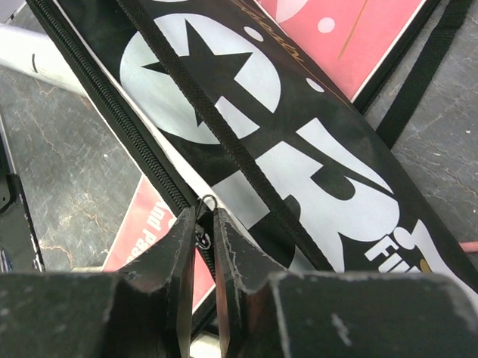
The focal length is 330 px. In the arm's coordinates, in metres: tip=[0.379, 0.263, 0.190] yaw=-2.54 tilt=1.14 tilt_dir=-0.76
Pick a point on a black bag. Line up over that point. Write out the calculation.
Black bag: pixel (326, 177)
Where the gripper would land: (204, 214)
Gap right in the image ≈ 0.047 m
Gap up in the image ≈ 0.028 m
Image right, in the arm's axes = (cos(yaw), sin(yaw)) = (cos(-2.54), sin(-2.54)) = (-0.824, -0.566)
Image up, in the arm's axes = (-sin(yaw), cos(yaw)) = (0.566, -0.824)
Move = gap right * image right + gap up * image up = 0.047 * (-0.824, -0.566) + 0.028 * (0.566, -0.824) = (-0.023, -0.050) m
New position = tip + move = (0.379, 0.263) + (-0.023, -0.050) = (0.356, 0.213) m
Distance to move = sqrt((-0.023)^2 + (-0.050)^2) = 0.055 m
Lined up already (within 0.02 m)? 0.055 >= 0.02, so no
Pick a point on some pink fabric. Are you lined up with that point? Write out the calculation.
Pink fabric: pixel (317, 18)
Where the gripper would land: (204, 214)
Gap right in the image ≈ 0.045 m
Gap up in the image ≈ 0.203 m
Image right, in the arm's axes = (cos(yaw), sin(yaw)) = (cos(-2.54), sin(-2.54)) = (-0.824, -0.566)
Image up, in the arm's axes = (-sin(yaw), cos(yaw)) = (0.566, -0.824)
Move = gap right * image right + gap up * image up = 0.045 * (-0.824, -0.566) + 0.203 * (0.566, -0.824) = (0.078, -0.193) m
New position = tip + move = (0.379, 0.263) + (0.078, -0.193) = (0.457, 0.070) m
Distance to move = sqrt(0.078^2 + (-0.193)^2) = 0.208 m
Lined up (within 0.02 m)? 0.208 >= 0.02, so no
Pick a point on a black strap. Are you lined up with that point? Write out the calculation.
Black strap: pixel (399, 112)
Where the gripper would land: (204, 214)
Gap right in the image ≈ 0.105 m
Gap up in the image ≈ 0.098 m
Image right, in the arm's axes = (cos(yaw), sin(yaw)) = (cos(-2.54), sin(-2.54)) = (-0.824, -0.566)
Image up, in the arm's axes = (-sin(yaw), cos(yaw)) = (0.566, -0.824)
Move = gap right * image right + gap up * image up = 0.105 * (-0.824, -0.566) + 0.098 * (0.566, -0.824) = (-0.031, -0.140) m
New position = tip + move = (0.379, 0.263) + (-0.031, -0.140) = (0.348, 0.123) m
Distance to move = sqrt((-0.031)^2 + (-0.140)^2) = 0.143 m
Lined up (within 0.02 m)? 0.143 >= 0.02, so no
